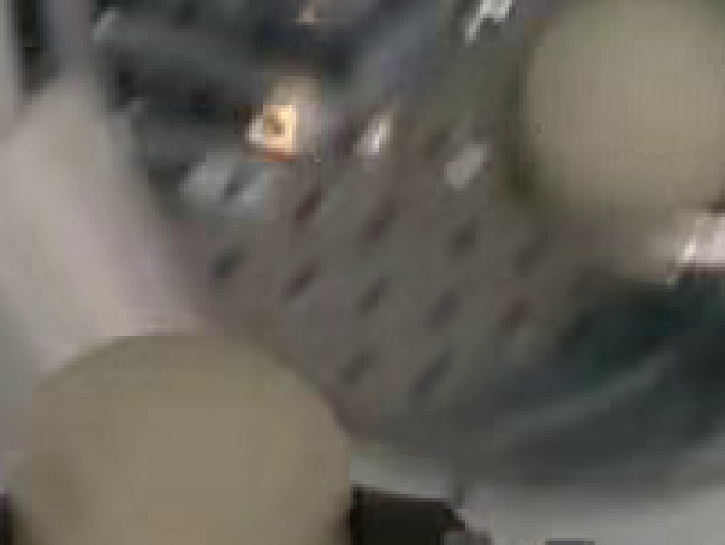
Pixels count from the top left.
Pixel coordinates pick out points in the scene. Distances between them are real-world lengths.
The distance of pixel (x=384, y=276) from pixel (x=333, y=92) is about 6 centimetres.
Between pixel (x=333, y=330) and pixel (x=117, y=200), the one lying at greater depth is pixel (x=333, y=330).
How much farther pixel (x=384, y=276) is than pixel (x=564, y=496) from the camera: 5 centimetres.
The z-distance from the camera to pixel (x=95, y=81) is 29 centimetres.
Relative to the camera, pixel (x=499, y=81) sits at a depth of 39 centimetres.
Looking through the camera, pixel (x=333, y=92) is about 36 centimetres away.
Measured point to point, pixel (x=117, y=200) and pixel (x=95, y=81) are 3 centimetres apart.
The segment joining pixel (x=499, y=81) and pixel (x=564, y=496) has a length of 14 centimetres.
